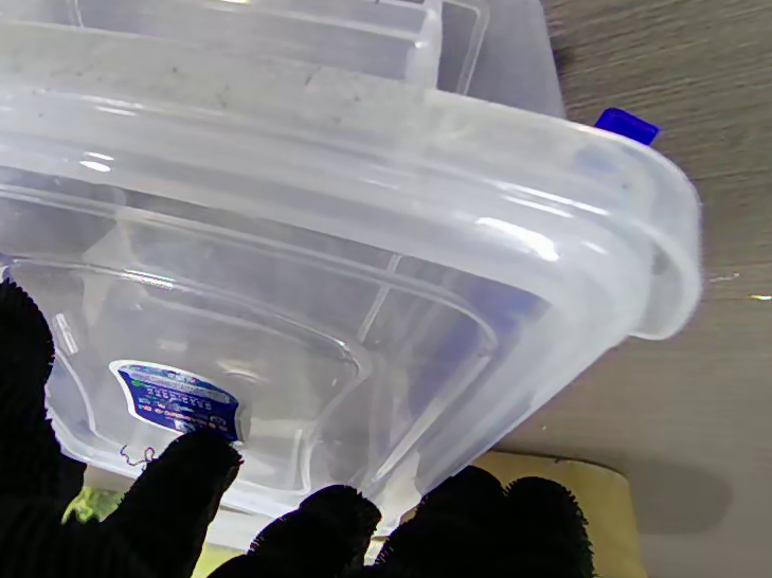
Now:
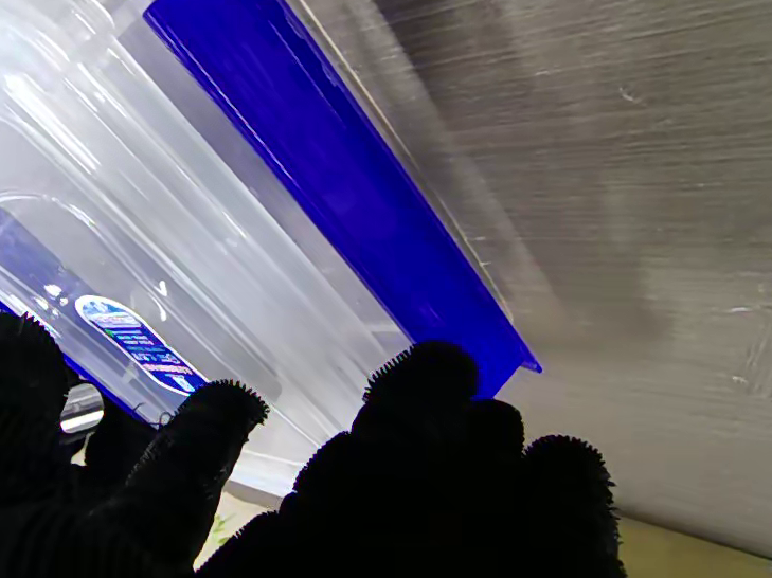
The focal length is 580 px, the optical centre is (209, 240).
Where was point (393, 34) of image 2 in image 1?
hidden
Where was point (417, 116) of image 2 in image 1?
hidden
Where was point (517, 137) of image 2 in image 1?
hidden
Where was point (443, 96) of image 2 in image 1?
hidden
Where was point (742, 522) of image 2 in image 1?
[514, 427]
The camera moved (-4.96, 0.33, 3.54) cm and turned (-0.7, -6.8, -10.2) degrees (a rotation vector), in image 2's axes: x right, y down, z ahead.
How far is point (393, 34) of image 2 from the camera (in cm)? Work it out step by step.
Same point in image 1: hidden, so can't triangulate
Estimated depth ≈ 14.4 cm
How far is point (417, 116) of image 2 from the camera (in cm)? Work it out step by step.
Same point in image 1: hidden, so can't triangulate
Estimated depth ≈ 15.9 cm
